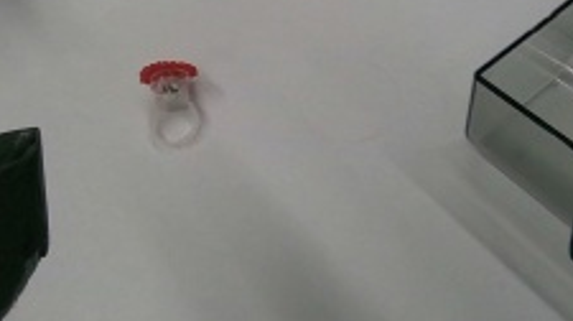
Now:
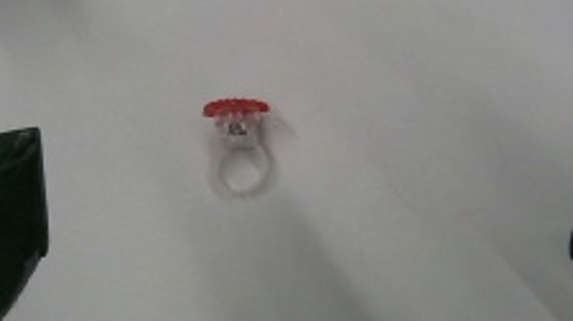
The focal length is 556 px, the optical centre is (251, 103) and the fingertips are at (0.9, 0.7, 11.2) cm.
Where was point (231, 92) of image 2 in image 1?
[163, 57]
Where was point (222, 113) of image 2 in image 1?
[156, 77]
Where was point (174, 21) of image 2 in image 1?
[114, 11]
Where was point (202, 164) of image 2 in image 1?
[141, 125]
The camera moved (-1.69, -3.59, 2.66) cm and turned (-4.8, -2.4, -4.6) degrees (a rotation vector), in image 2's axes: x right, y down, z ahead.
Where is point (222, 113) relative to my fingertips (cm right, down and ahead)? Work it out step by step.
Match in image 1: (156, 77)
Lens distortion: small
With the camera's turn undone = (156, 77) rotated by (4.8, 2.4, 4.6) degrees = (183, 24)
Parallax in y = 24 - 113 = -89 px
Pixels from centre = 24 - 103 = -79 px
Depth = (focal length × move down - pixels from centre × move ahead) / parallax = (556 × (-3.59) - (-79) × 2.66) / (-89) = (-1996.04 - (-210.14)) / (-89) = -1785.9 / (-89) = 20.1 cm
Right of the camera = (x - centre x) × depth / focal length = (222 - 251) × 20.1 / 556 = -1.0 cm
Down from the camera = (y - centre y) × depth / focal length = (113 - 103) × 20.1 / 556 = 0.4 cm
Offset = (right, down, depth) - fingertips = (-1.0, 0.4, 20.1) - (0.9, 0.7, 11.2) = (-1.9, -0.3, 8.9) cm
Would the fingertips close on that exact spot? no
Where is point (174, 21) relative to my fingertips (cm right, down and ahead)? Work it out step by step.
Match in image 1: (114, 11)
Lens distortion: small
With the camera's turn undone = (114, 11) rotated by (4.8, 2.4, 4.6) degrees = (146, -46)
Parallax in y = -46 - 21 = -67 px
Pixels from centre = -46 - 103 = -149 px
Depth = (focal length × move down - pixels from centre × move ahead) / parallax = (556 × (-3.59) - (-149) × 2.66) / (-67) = (-1996.04 - (-396.34)) / (-67) = -1599.7 / (-67) = 23.9 cm
Right of the camera = (x - centre x) × depth / focal length = (174 - 251) × 23.9 / 556 = -3.3 cm
Down from the camera = (y - centre y) × depth / focal length = (21 - 103) × 23.9 / 556 = -3.5 cm
Offset = (right, down, depth) - fingertips = (-3.3, -3.5, 23.9) - (0.9, 0.7, 11.2) = (-4.2, -4.2, 12.7) cm
Would the fingertips close on that exact spot? no
